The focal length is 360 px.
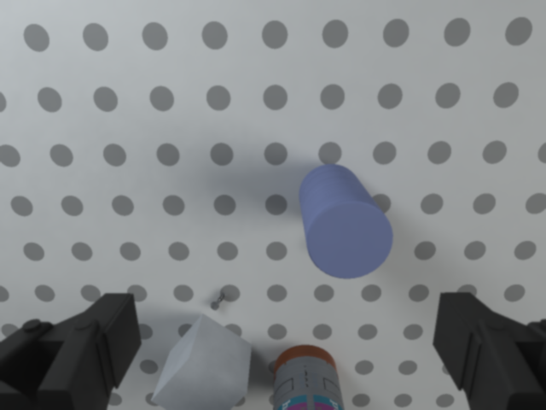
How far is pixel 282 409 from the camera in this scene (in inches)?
11.22

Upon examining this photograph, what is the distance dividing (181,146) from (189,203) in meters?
0.046

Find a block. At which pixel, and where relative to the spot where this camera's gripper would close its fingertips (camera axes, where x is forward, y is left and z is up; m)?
(205, 369), offset (0.153, 0.057, -0.087)

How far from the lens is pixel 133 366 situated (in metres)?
0.351

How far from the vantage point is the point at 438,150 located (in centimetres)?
27.5

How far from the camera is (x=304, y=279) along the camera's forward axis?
31.6 cm

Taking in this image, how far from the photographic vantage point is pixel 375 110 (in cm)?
26.6

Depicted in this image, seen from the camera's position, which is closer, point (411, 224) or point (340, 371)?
point (411, 224)

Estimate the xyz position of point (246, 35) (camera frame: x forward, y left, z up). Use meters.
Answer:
(0.250, 0.018, 0.117)

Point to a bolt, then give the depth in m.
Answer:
(216, 303), 0.319 m

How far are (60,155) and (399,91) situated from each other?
26.0 cm

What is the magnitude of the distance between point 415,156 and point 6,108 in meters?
0.308

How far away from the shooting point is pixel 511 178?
282mm

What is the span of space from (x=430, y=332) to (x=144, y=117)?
0.307m

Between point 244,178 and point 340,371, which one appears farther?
point 340,371

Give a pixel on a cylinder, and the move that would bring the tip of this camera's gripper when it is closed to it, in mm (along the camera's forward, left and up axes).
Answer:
[343, 223], offset (76, -35, 30)

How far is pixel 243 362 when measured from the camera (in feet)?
1.028

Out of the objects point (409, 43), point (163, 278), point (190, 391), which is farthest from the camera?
point (163, 278)

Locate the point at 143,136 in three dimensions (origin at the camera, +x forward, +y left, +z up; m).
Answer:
(0.275, 0.098, 0.052)

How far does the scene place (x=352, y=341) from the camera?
337 mm
